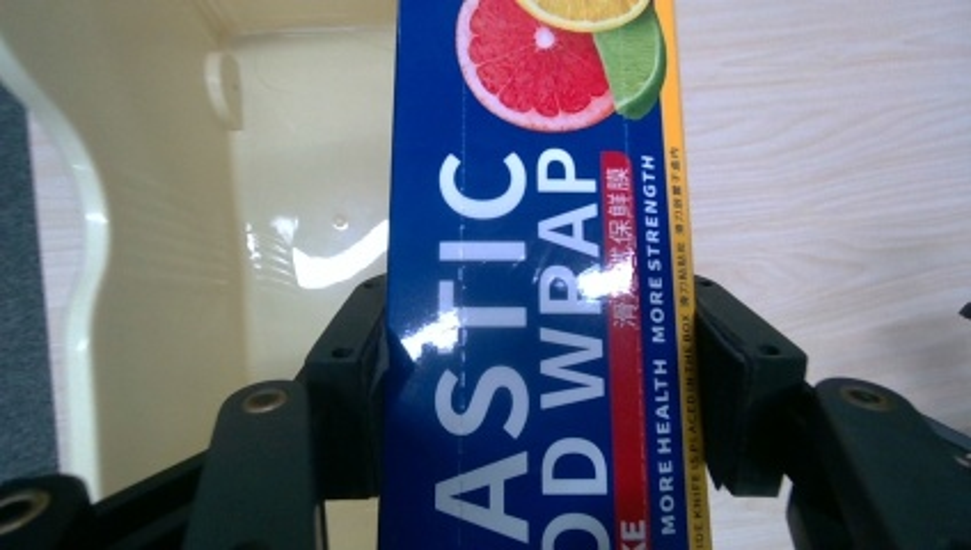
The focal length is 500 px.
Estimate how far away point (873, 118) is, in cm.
42.5
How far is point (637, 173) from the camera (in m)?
0.09
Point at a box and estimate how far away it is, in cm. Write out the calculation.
Pixel: (532, 344)
Opposite edges: (388, 275), (692, 275)
Size in pixels = 692 - 388 = 304 px
Real size: about 5.4 cm
Depth = focal length * real size / size in pixels = 500 * 5.4 / 304 = 8.9 cm
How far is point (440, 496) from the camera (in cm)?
7.9
